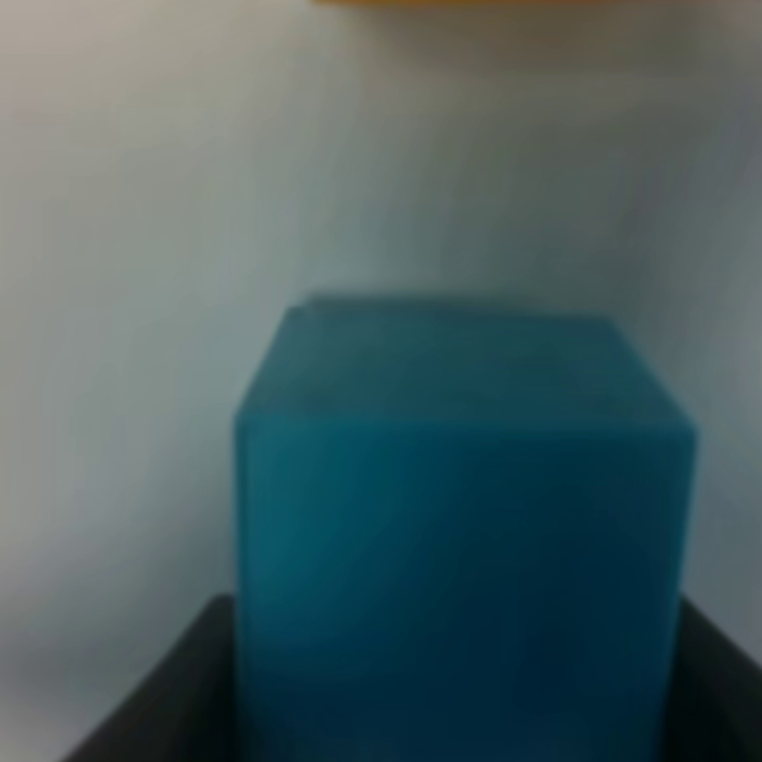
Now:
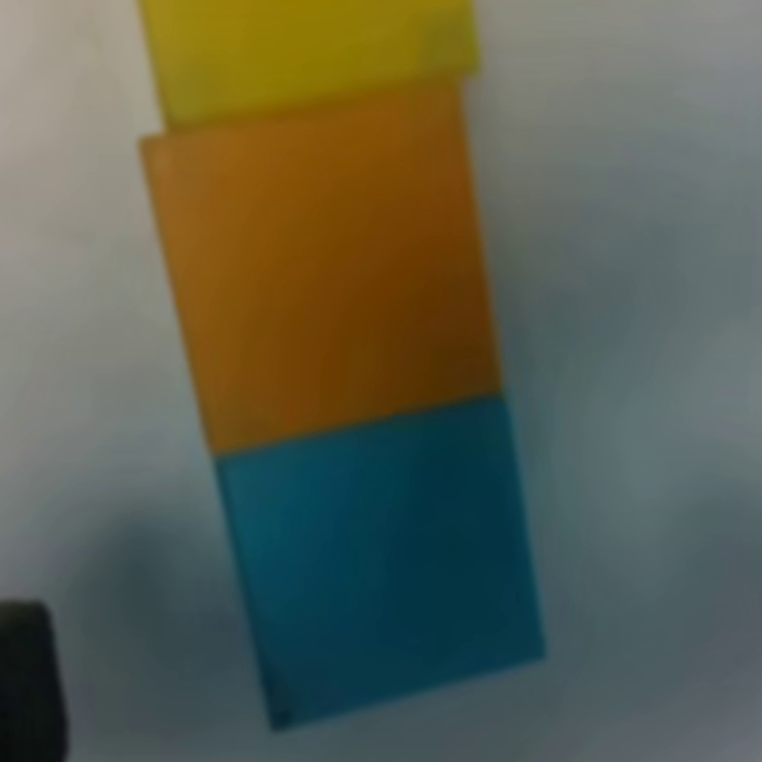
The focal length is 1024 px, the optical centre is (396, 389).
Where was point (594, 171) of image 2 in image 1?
out of view
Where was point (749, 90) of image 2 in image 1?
out of view
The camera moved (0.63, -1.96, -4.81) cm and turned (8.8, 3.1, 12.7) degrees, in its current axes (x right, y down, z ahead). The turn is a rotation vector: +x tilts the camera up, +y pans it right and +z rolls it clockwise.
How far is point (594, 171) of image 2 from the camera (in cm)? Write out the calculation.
Match in image 1: out of view, so can't triangulate
Depth by eye ≈ 18.4 cm
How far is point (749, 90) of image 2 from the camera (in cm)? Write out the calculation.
Match in image 1: out of view, so can't triangulate
Depth by eye ≈ 18.8 cm
